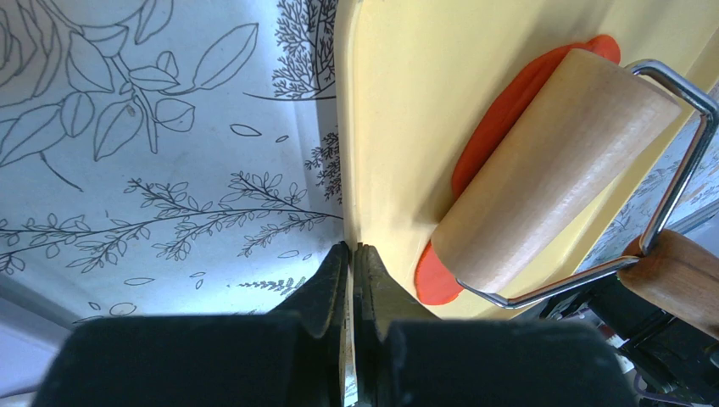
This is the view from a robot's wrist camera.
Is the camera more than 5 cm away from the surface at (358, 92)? yes
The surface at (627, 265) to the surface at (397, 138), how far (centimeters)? roughly 11.1 cm
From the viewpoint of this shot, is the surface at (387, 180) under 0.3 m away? yes
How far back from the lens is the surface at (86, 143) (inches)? roughly 3.3 in
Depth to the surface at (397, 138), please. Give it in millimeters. roughly 128 mm
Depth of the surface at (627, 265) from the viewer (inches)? roughly 5.9 in
